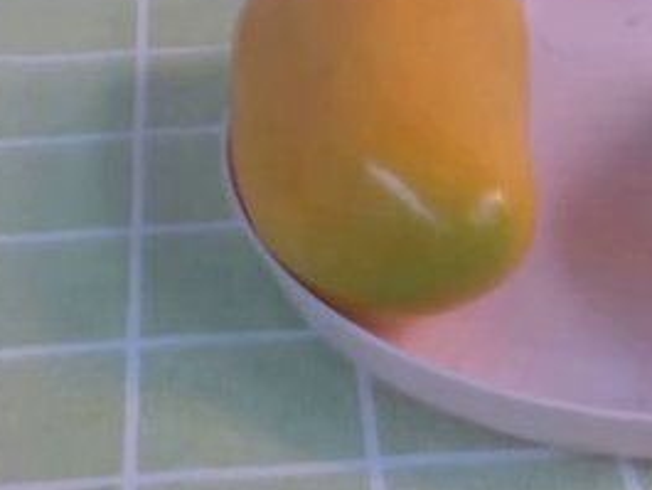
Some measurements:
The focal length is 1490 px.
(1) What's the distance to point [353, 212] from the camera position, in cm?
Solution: 28.2
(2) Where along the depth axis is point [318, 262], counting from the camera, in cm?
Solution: 29.2
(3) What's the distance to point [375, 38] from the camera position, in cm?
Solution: 29.9
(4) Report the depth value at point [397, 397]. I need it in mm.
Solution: 305
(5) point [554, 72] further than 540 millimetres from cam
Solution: No
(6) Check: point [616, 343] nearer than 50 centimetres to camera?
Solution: Yes
